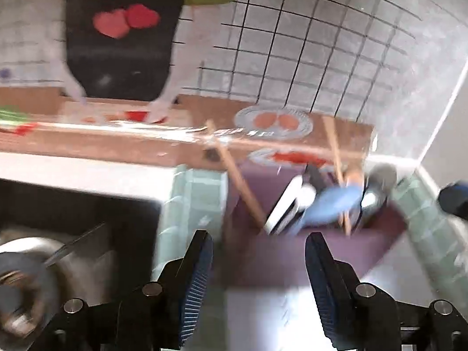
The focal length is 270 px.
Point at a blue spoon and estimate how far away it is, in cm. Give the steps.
Pixel: (335, 202)
Opposite edges: (316, 197), (331, 222)
Apparent span = √((331 − 316)² + (222 − 197)²) = 29 px
True span ≈ 2.9 cm
Depth = focal length × true span / apparent span = 270 × 2.9 / 29 = 27.0 cm
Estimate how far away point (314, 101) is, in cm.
37.8
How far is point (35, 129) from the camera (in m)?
0.32
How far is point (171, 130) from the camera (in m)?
0.38
